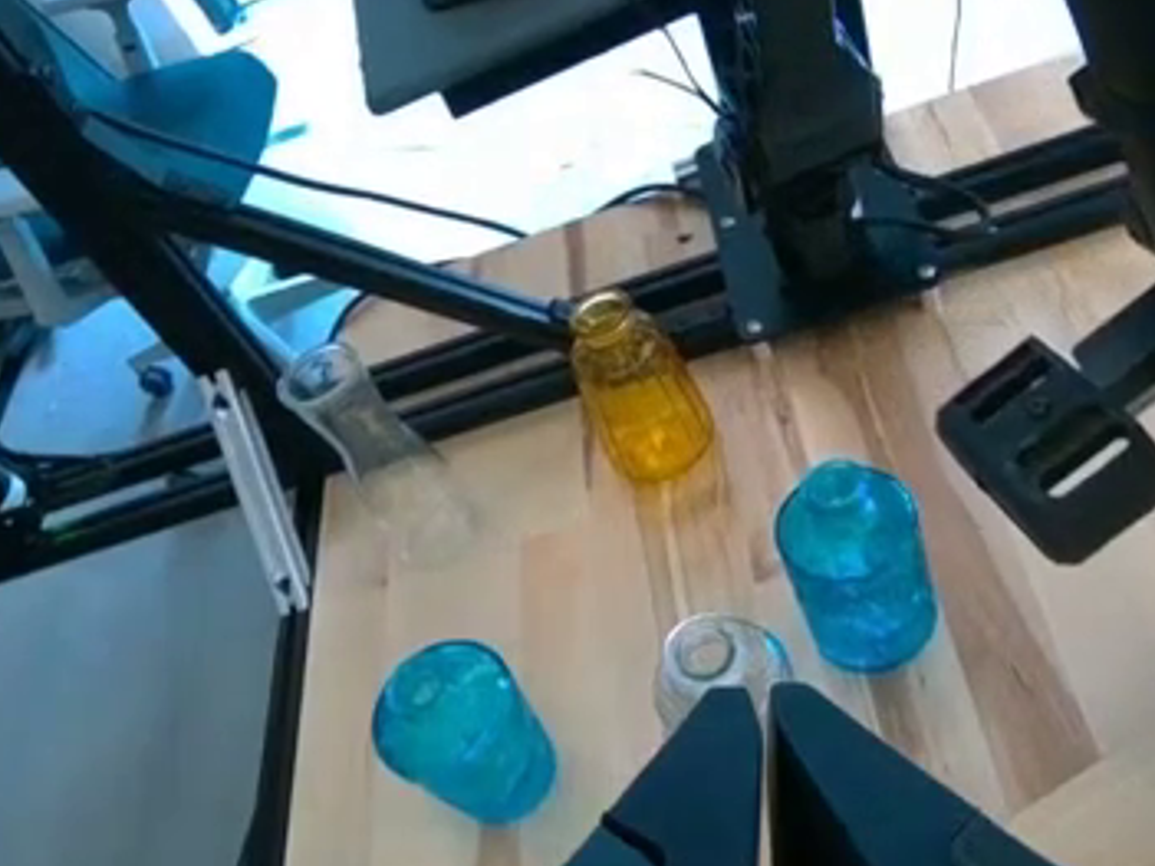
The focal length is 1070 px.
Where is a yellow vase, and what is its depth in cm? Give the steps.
Position in the image: (646, 409)
Endpoints: (590, 296), (678, 473)
Apparent span = √((678 − 590)² + (473 − 296)²) = 198 px
Real span ≈ 11.3 cm
Depth = focal length × real span ÷ apparent span = 1070 × 11.3 ÷ 198 = 61.1 cm
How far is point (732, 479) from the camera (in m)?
0.615
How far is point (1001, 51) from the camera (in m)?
0.825
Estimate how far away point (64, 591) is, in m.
2.123
